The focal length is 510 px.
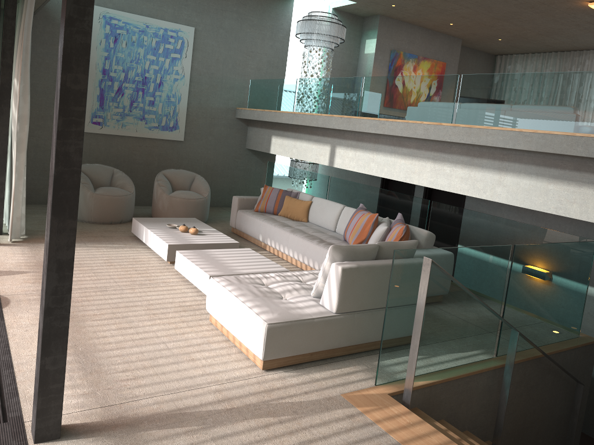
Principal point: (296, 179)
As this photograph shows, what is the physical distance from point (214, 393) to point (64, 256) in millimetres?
1370

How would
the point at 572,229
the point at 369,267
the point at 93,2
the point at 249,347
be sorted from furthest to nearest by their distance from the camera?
the point at 572,229, the point at 369,267, the point at 249,347, the point at 93,2

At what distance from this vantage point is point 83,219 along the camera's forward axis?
7.39m

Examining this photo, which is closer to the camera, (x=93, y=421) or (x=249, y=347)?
(x=93, y=421)

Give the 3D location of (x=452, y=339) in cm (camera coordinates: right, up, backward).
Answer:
(121, -124, -398)

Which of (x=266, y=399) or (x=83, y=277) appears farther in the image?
(x=83, y=277)

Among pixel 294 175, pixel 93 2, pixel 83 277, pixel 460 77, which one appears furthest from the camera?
pixel 460 77

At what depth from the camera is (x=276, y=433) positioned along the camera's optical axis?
9.50 ft

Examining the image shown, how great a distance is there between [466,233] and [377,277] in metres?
2.74

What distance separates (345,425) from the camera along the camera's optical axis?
3.07 meters

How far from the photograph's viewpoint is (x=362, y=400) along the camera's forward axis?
337 cm

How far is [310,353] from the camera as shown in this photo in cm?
381

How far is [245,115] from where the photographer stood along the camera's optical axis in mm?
9625

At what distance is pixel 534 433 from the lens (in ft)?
15.4

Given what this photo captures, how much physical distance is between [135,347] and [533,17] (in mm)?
9168

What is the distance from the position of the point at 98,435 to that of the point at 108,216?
5105 mm

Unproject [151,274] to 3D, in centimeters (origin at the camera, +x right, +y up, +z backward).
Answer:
(-154, -101, -542)

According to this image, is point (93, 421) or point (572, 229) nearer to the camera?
point (93, 421)

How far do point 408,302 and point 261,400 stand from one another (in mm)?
1219

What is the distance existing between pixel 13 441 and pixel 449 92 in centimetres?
515

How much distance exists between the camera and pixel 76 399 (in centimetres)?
299

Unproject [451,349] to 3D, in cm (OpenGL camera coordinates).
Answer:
(120, -132, -399)

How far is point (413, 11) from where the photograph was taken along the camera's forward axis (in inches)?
405
